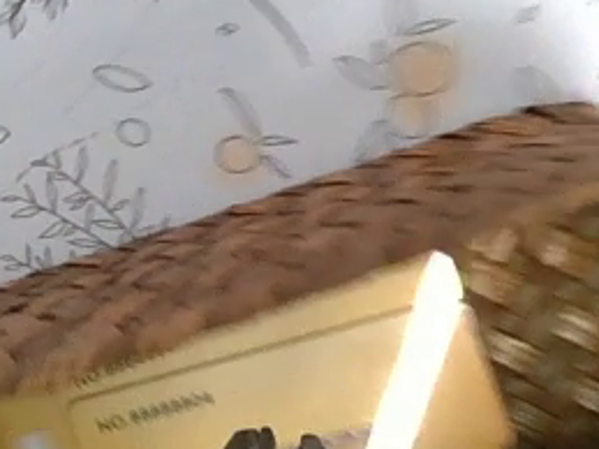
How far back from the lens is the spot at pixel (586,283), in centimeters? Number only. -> 21.5
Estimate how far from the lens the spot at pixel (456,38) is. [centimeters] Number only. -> 21.0
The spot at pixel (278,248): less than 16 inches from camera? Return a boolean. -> True
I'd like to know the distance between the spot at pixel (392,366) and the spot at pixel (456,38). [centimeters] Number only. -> 6.9
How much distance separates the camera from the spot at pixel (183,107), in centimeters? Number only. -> 21.1
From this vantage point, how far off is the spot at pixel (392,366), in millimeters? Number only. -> 201
